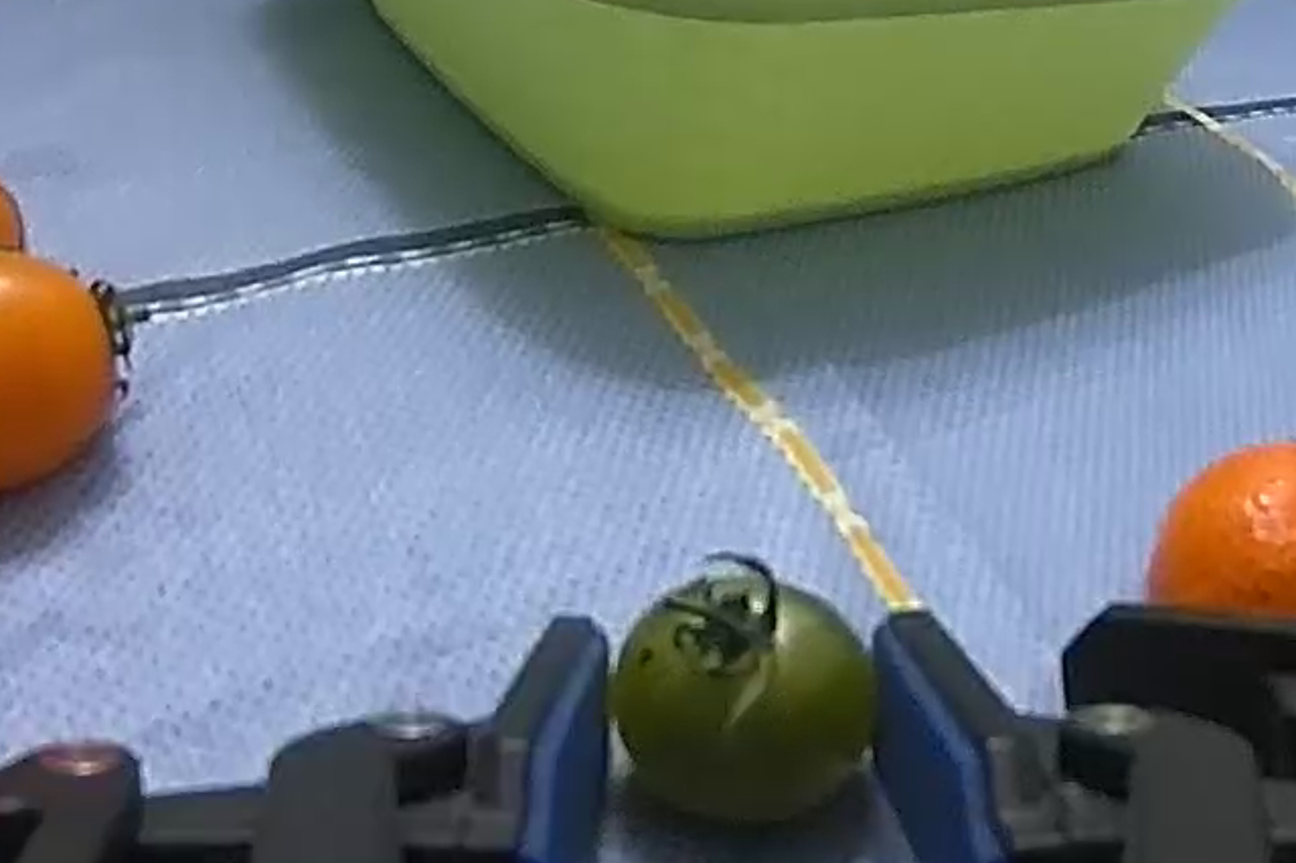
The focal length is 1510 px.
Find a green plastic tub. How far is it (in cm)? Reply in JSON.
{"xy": [717, 88], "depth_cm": 23.5}
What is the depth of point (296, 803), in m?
0.091
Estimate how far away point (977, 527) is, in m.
0.208
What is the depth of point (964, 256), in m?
0.273
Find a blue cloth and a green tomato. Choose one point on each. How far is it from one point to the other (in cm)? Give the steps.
Blue cloth: pixel (414, 426), depth ~ 20.7 cm
Green tomato: pixel (740, 689), depth ~ 14.5 cm
Difference across the image ~ 5.1 cm
Depth difference = 20.7 - 14.5 = 6.2 cm
Total distance = sqrt(difference across the image**2 + depth difference**2) = sqrt(5.1**2 + 6.2**2) = 8.0 cm
